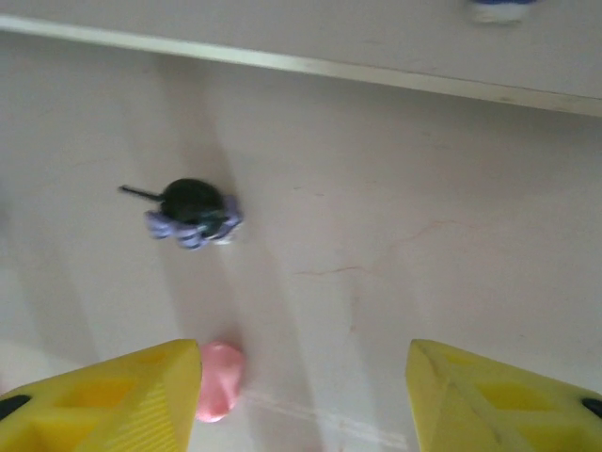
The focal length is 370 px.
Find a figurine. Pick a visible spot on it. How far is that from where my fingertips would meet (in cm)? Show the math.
Where the fingertips would meet: pixel (304, 358), depth ≈ 9.4 cm
Figurine: pixel (195, 214), depth ≈ 18.4 cm
Forward = object depth − fingertip depth = 18.4 − 9.4 = 9.0 cm
Right of the fingertips ≈ -5.3 cm
Down from the fingertips ≈ -3.9 cm
Distance = √(forward² + right² + down²) = √(9.0² + (-5.3)² + (-3.9)²) = 11.1 cm
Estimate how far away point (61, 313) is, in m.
0.252
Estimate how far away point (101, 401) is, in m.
0.073
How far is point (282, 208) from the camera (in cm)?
22.6
